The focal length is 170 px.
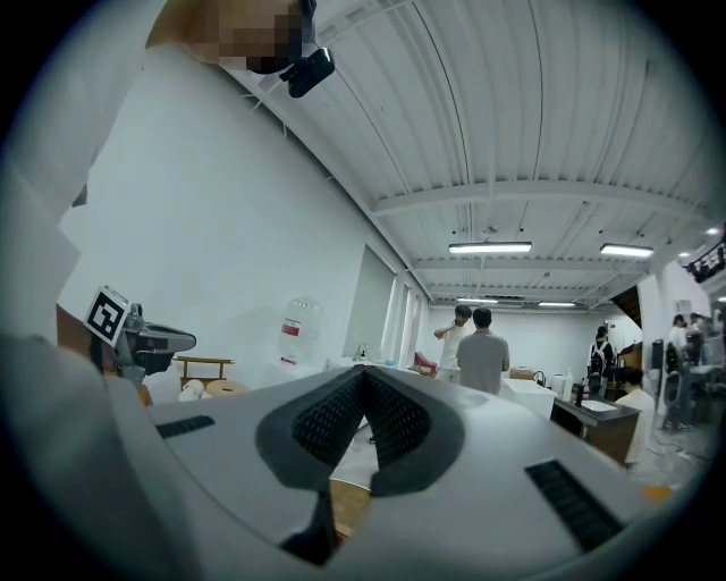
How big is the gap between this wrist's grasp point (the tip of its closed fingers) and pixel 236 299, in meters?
1.353

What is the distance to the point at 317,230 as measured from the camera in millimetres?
1766

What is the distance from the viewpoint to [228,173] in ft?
3.090

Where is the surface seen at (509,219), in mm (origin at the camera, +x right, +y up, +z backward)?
(2131, 962, -2004)

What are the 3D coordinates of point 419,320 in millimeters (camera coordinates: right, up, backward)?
(1557, -1050, -4819)

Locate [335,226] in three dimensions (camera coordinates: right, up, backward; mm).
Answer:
(-372, 710, -2011)

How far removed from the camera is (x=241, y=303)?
1.108 m

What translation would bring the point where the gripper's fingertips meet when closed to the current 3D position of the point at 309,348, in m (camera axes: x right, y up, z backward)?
(-0.403, -0.414, -1.059)

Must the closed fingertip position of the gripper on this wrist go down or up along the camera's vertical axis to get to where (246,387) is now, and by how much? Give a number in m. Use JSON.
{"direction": "down", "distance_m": 0.472}

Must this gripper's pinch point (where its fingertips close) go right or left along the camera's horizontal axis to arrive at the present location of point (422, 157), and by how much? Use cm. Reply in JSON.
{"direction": "right", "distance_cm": 62.6}

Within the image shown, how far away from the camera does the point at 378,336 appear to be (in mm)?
3392

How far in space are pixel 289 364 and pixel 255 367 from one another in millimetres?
384

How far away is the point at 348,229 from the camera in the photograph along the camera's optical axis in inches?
88.63

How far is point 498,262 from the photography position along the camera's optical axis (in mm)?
3037

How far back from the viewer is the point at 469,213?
2.193 metres

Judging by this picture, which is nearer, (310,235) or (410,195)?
(310,235)

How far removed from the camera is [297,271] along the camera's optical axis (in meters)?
1.561

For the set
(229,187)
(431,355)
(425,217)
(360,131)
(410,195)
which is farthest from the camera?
(431,355)

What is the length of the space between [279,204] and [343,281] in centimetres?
114.9

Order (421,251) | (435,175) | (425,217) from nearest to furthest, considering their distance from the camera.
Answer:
1. (435,175)
2. (425,217)
3. (421,251)

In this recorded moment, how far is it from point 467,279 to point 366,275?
2.936m

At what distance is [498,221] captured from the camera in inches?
83.95

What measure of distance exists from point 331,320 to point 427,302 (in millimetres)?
4035

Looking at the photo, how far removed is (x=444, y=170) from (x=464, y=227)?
1172mm

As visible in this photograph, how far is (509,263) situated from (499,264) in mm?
222

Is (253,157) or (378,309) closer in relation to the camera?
(253,157)

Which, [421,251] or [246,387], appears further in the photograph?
[421,251]
